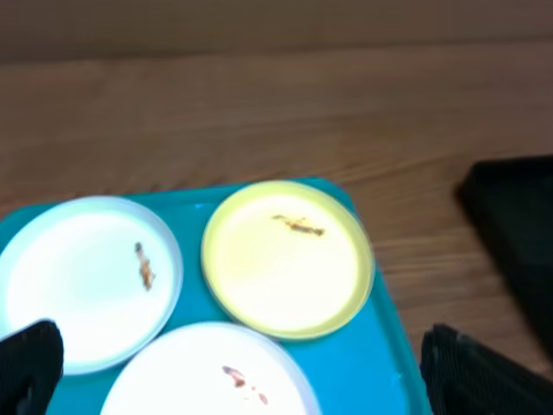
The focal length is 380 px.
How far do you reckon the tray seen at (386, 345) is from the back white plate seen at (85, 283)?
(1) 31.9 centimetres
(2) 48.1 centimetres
1
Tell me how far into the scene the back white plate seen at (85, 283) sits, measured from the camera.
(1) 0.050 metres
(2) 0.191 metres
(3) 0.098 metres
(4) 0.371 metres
4
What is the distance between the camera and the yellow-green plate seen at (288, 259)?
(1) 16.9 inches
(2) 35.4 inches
1
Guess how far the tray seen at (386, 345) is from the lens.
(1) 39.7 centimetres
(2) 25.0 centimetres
1
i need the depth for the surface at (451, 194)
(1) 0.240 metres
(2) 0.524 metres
2
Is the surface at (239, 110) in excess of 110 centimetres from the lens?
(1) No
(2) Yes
1
